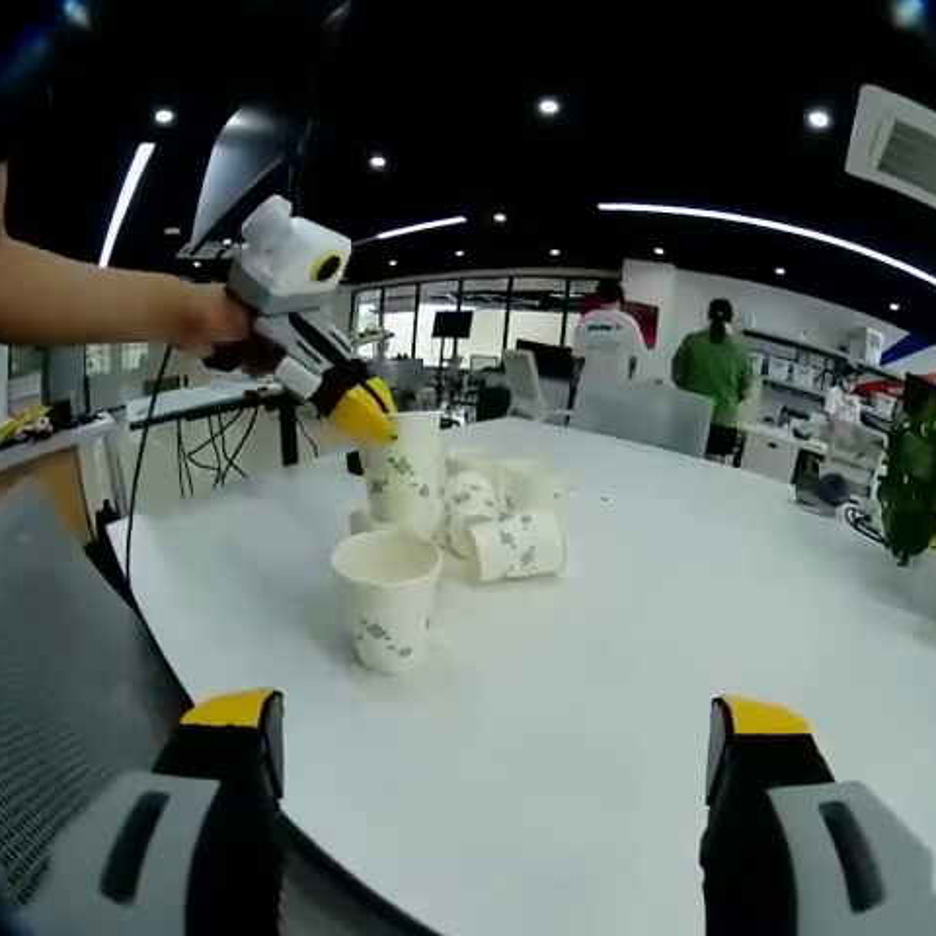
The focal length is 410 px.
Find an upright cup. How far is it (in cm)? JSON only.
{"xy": [385, 595], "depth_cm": 23.2}
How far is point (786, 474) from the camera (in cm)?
227.5
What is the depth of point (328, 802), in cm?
16.2
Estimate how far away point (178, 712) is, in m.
0.189
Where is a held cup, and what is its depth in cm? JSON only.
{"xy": [402, 478], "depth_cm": 30.4}
